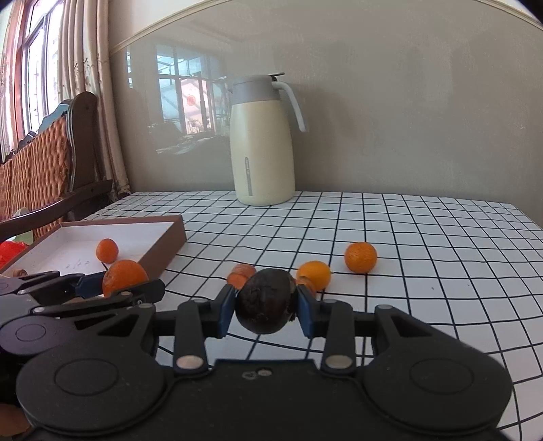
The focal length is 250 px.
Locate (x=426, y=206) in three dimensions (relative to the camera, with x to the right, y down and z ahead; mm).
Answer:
(330, -48, 444)

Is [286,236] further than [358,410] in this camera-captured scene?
Yes

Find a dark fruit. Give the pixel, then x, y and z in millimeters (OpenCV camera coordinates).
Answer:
(266, 300), at (1, 35, 125)

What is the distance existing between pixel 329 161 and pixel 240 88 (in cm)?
26.5

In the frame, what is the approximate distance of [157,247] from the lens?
1.033 feet

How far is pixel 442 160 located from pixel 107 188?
0.990 m

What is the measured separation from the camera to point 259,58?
51.9 centimetres

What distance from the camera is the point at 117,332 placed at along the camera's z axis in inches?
2.85

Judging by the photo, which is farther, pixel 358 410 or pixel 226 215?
pixel 226 215

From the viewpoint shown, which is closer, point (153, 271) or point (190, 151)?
point (153, 271)

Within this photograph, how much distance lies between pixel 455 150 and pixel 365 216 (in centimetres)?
31.0

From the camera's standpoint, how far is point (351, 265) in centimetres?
28.0

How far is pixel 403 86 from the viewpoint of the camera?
1.434ft

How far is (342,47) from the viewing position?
44.6cm

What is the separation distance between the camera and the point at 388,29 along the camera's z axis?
38.6cm

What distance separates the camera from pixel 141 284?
171 mm

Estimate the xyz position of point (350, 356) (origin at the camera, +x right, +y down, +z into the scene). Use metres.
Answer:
(0.023, 0.034, 0.059)

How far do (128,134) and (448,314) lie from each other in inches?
37.42
